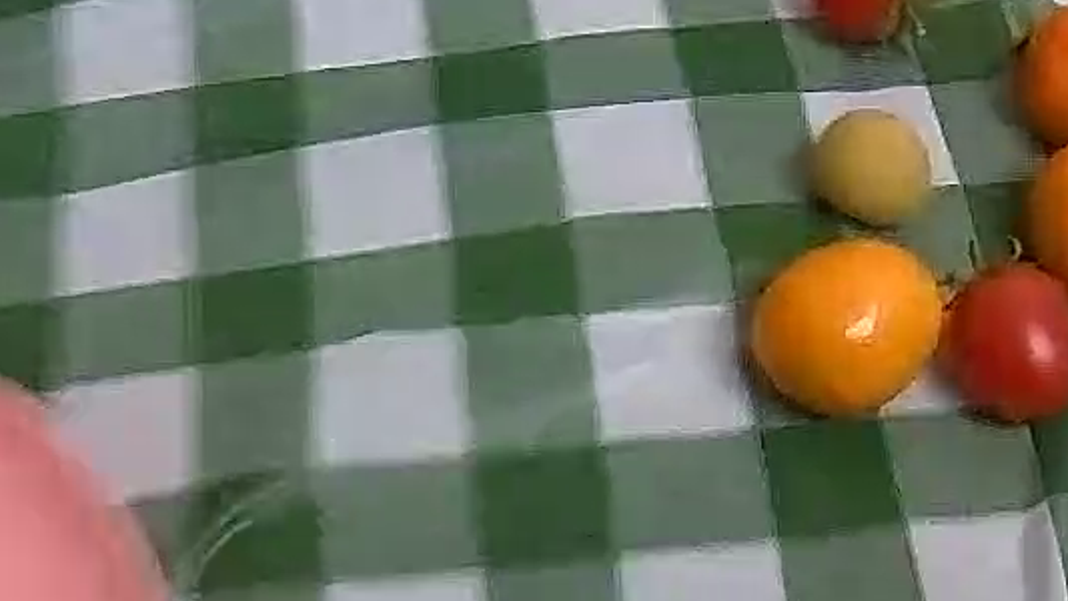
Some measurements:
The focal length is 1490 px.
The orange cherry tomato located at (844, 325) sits 0.29 metres from the camera.
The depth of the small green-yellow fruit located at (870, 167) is 0.32 metres.
